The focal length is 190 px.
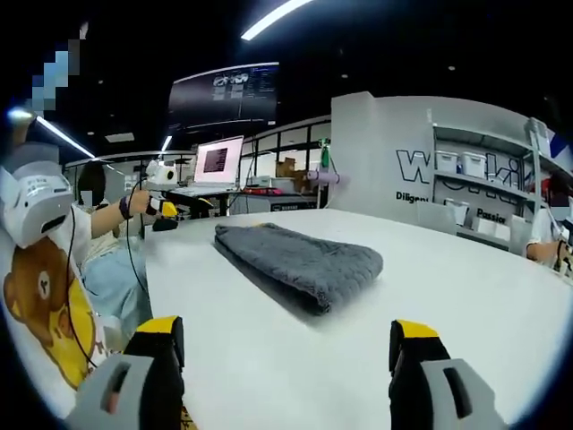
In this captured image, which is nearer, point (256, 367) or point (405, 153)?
point (256, 367)

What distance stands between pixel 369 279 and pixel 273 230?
0.277 m

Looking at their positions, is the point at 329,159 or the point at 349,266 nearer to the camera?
the point at 349,266

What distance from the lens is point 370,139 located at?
2384mm

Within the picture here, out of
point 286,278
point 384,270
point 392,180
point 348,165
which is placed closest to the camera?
point 286,278

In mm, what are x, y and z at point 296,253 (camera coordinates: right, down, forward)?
(16, 42, 342)

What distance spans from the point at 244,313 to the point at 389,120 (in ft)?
9.814

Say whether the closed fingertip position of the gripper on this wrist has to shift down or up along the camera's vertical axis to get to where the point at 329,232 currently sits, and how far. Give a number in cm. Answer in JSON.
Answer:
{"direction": "up", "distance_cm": 4.7}

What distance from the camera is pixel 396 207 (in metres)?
2.268

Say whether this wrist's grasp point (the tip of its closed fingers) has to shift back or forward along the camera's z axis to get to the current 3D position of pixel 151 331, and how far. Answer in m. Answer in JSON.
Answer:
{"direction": "back", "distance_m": 0.056}

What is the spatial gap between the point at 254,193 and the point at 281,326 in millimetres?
2524

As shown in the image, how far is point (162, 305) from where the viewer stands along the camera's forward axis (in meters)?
0.195

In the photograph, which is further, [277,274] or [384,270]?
[384,270]

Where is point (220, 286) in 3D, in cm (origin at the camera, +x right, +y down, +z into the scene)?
(-10.2, 8.5, 26.6)

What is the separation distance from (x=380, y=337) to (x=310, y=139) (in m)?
4.163

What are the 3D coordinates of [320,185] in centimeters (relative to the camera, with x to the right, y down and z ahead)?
(49.2, -65.7, 272.9)

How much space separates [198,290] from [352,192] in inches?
109.17

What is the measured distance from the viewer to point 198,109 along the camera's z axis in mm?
687

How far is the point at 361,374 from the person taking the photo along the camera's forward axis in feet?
0.403

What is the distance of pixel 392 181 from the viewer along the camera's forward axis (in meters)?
2.256

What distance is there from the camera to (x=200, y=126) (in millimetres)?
714

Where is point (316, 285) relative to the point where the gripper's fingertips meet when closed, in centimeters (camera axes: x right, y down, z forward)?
(2.0, 0.6, 7.4)

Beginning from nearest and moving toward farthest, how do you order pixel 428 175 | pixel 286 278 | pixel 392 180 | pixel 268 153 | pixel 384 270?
pixel 286 278 → pixel 384 270 → pixel 428 175 → pixel 392 180 → pixel 268 153

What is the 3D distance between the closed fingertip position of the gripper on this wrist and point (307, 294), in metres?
0.138

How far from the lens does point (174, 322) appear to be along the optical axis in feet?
0.286

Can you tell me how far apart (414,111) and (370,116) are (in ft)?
2.353

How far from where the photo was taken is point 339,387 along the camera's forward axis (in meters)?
0.111
